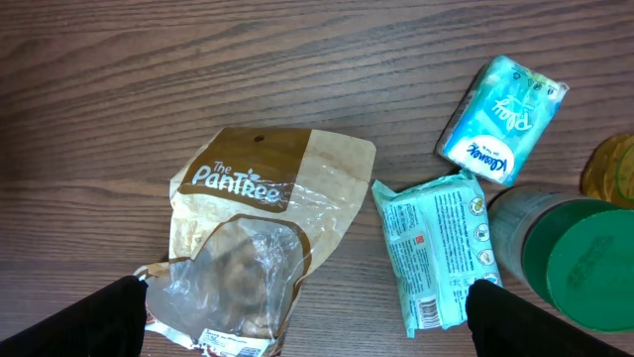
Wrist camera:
**Question:** Looking at this frame, should the TCP go left to align with the green-lidded jar at (562,234)?
**Answer:** No

**Question:** What distance is the teal packet at (432,214) from the robot's fingertips? Answer in mm. No need to be exact. Number only.
**Answer:** 150

**Question:** In the picture from the camera on the wrist, what's the up/down difference between the teal wipes pack at (509,105) and the gripper's direction line? Answer in mm. No need to be exact. Number only. Use signs: + is down.
**Answer:** -27

